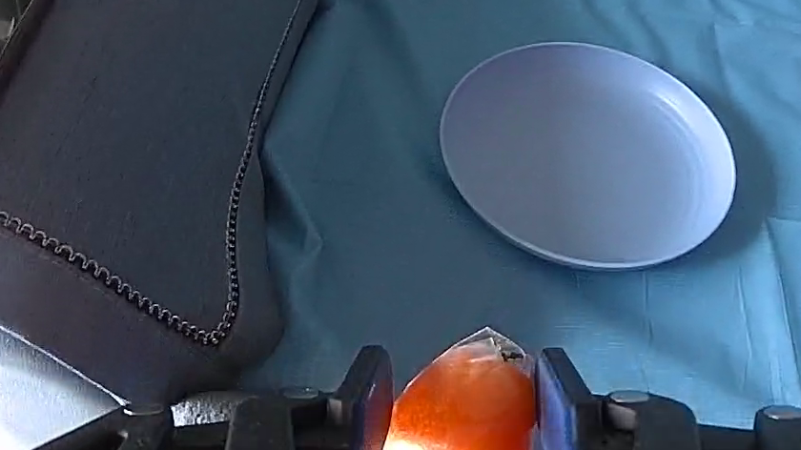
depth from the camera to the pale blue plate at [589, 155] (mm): 474
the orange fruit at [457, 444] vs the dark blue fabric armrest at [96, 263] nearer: orange fruit
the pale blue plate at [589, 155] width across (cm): 19.7
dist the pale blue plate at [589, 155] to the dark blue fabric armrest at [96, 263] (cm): 32.1
